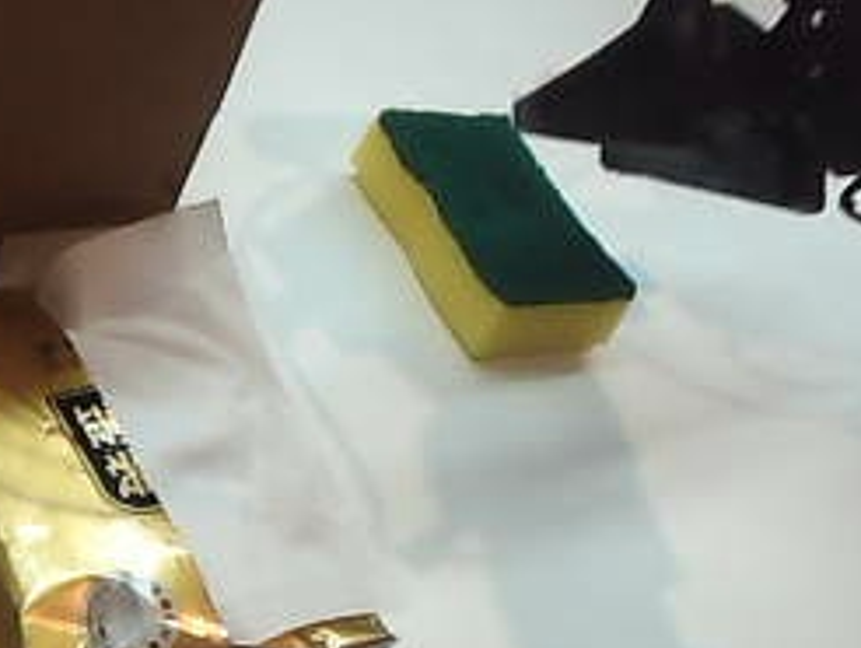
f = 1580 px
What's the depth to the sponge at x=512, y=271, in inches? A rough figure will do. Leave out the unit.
23

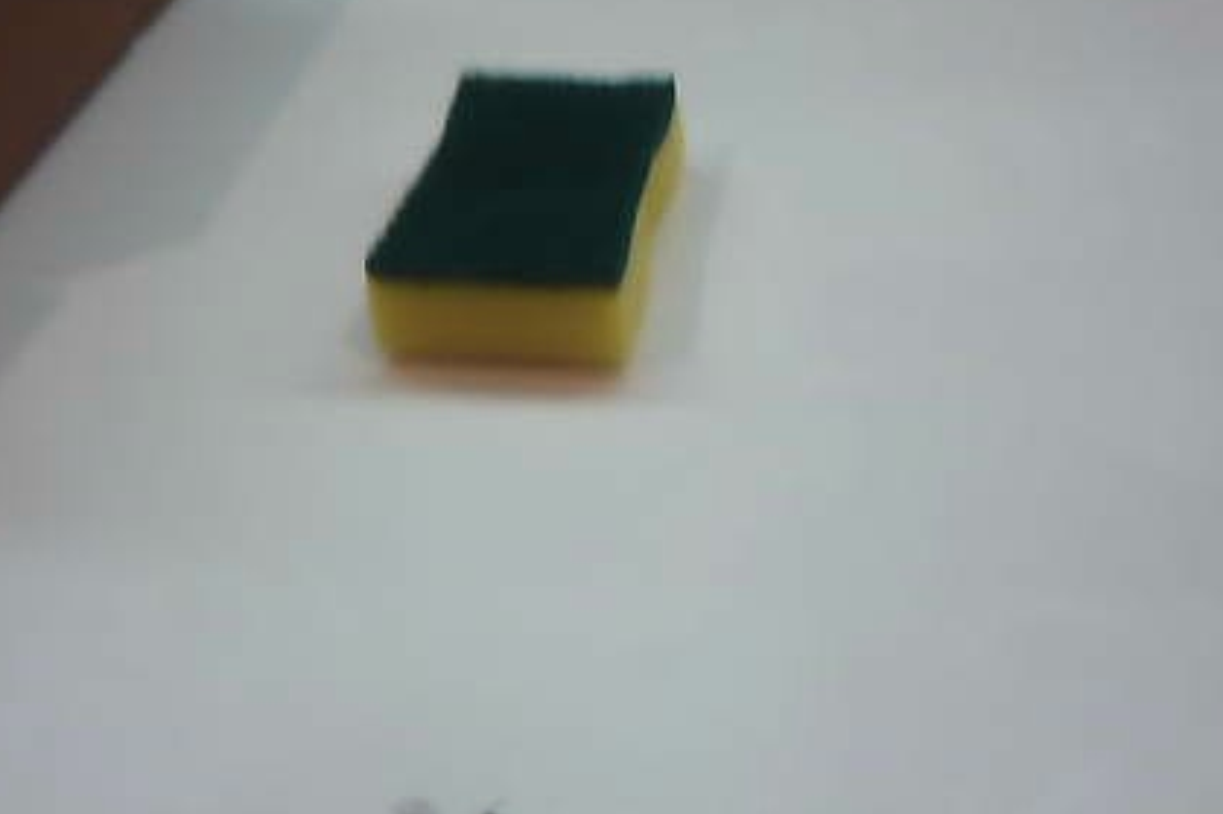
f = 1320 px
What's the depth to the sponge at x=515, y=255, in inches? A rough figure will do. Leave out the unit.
14

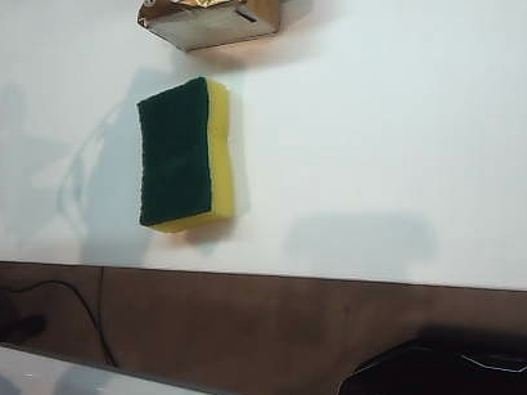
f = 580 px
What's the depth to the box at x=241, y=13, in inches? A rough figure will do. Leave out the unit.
16

